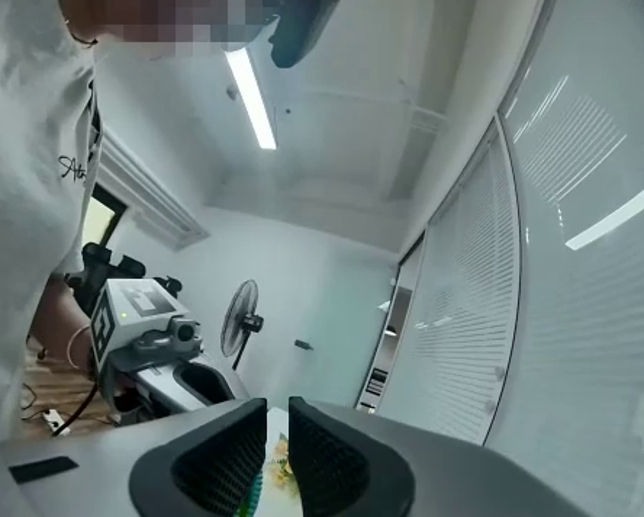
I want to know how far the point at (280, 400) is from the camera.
Roughly 2.169 m from the viewpoint.
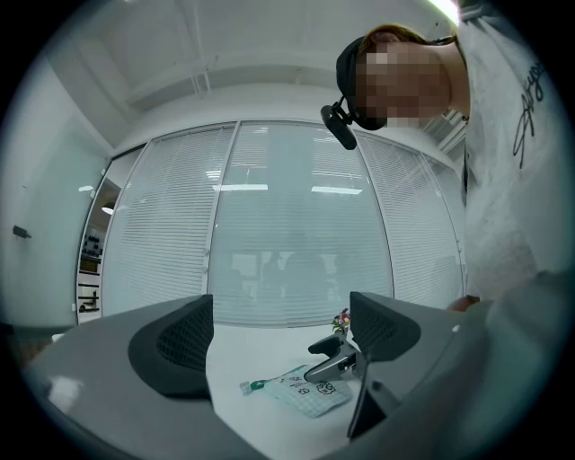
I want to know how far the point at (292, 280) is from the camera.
Roughly 0.670 m from the viewpoint.
